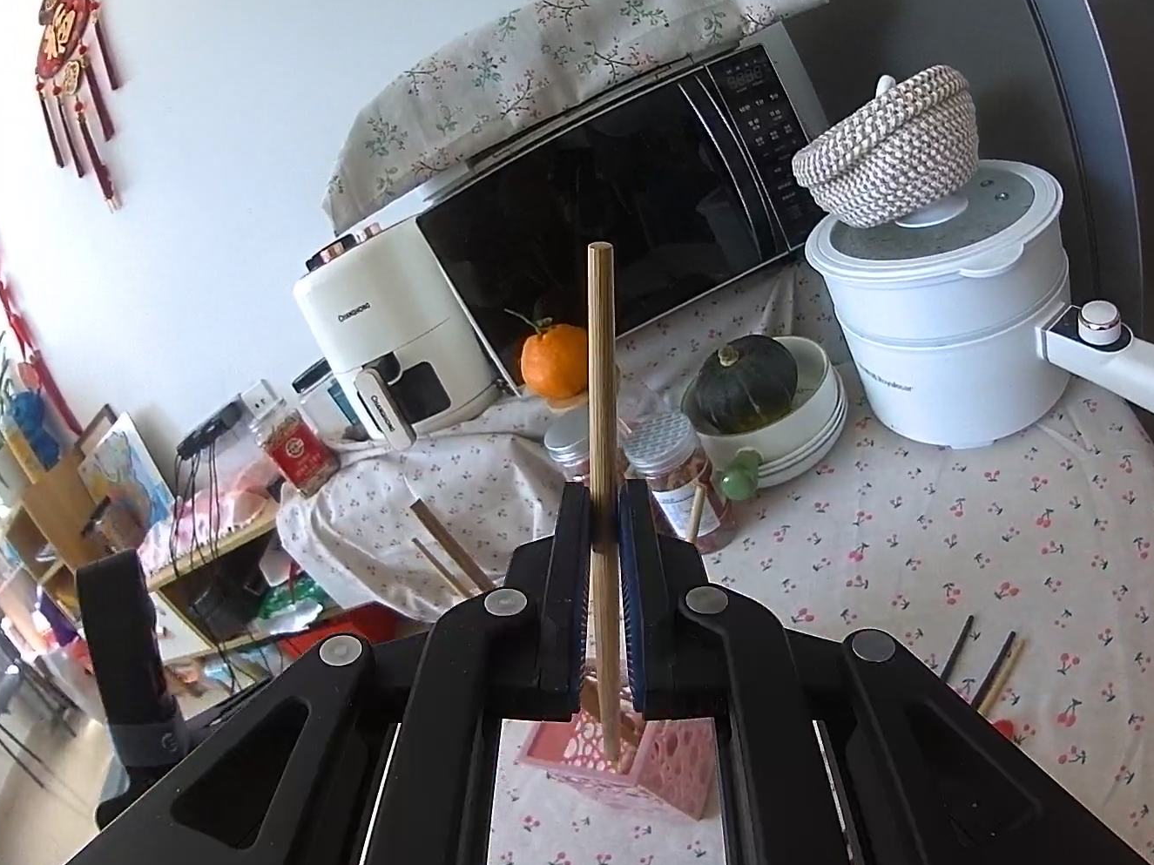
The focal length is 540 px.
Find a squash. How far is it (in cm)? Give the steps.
Position in the image: (745, 386)
Opposite edges: (693, 406), (796, 363)
Apparent size = sqrt((796 - 693)^2 + (406 - 363)^2) = 112 px
True size ≈ 10.3 cm
Distance from the camera = focal length * true size / apparent size = 540 * 10.3 / 112 = 49.7 cm
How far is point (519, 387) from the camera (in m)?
0.645
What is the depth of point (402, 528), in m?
0.706
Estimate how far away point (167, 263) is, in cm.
84.9
